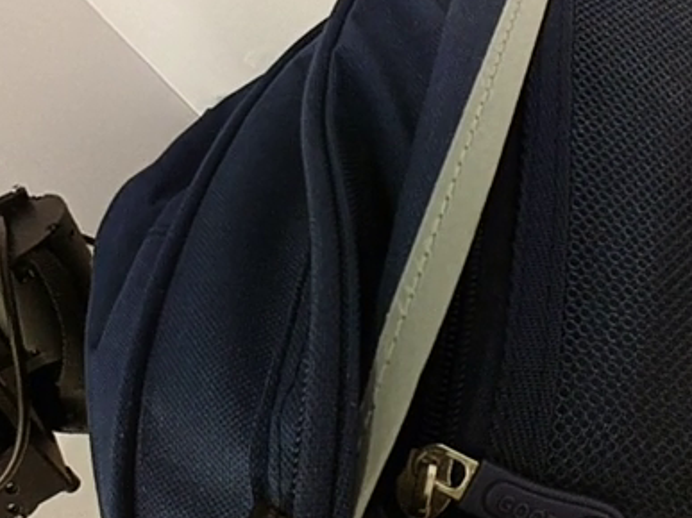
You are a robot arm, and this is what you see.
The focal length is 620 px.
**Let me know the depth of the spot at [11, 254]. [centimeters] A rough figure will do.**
22

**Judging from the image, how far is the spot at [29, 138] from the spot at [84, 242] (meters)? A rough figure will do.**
0.42

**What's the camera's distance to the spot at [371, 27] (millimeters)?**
125

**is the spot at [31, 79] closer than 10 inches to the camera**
no

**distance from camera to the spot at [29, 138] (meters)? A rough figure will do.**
0.58

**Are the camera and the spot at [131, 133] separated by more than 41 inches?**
no

